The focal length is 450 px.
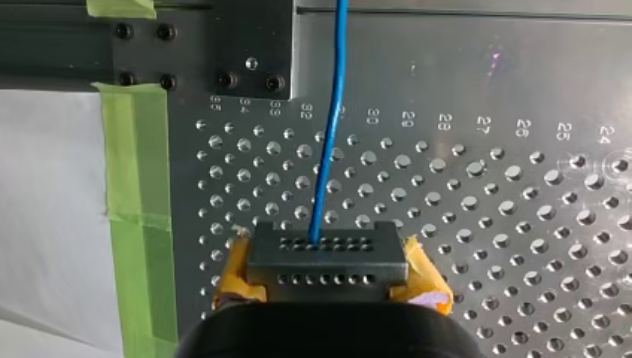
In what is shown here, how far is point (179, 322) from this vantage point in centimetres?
33.8

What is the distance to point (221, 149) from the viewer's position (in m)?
0.290

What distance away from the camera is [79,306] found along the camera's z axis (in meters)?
0.362

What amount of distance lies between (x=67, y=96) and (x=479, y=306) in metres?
0.304

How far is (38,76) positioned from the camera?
32.0 cm

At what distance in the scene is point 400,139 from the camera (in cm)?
25.8

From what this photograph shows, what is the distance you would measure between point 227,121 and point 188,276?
0.119 meters

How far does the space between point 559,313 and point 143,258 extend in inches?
10.96

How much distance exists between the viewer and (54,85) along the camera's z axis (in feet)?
1.031

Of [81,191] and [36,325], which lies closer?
[81,191]

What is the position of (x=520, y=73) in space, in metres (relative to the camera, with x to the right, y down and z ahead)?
(0.105, -0.061, 0.233)

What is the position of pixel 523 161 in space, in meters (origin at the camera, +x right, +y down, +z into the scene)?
(0.112, -0.016, 0.244)

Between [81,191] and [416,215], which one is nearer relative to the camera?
[416,215]

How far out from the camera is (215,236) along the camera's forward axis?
309 mm

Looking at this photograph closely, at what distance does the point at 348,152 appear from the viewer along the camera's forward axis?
26.8 centimetres

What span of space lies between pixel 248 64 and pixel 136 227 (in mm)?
147

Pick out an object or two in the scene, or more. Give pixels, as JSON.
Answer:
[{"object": "blue cable", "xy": [333, 111]}, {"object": "dark grey connector block", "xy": [327, 254]}]

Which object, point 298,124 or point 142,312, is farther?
point 142,312
